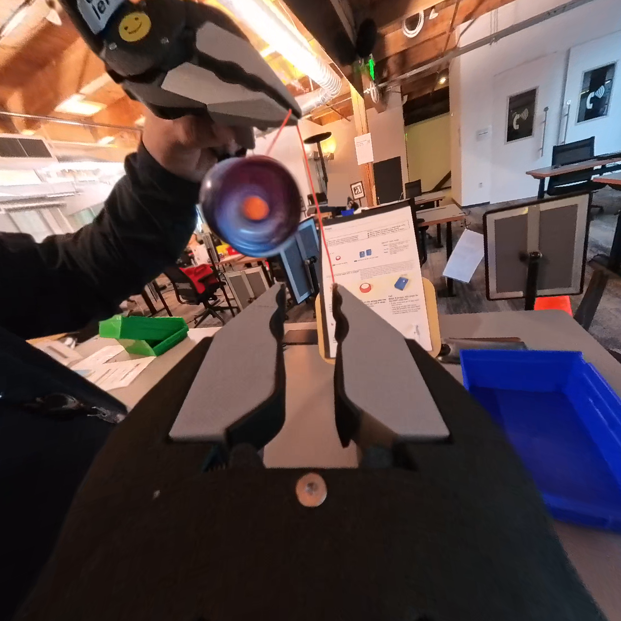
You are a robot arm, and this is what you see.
[INFO] closest between the green bin at pixel (x=144, y=332) and the grey table at pixel (x=504, y=322): the grey table
[INFO] the yoyo at pixel (x=248, y=204) depth estimate: 152 millimetres
[INFO] the blue bin at pixel (x=554, y=420) distance from lens: 509 millimetres
[INFO] distance from camera to the printed sheet at pixel (x=373, y=268): 773 millimetres
[INFO] the spot at (x=161, y=253) depth from viewpoint: 347 millimetres
[INFO] farther object (the spot at (x=261, y=273) | the spot at (x=616, y=28)): the spot at (x=616, y=28)
[INFO] depth to the spot at (x=120, y=360): 1291 millimetres
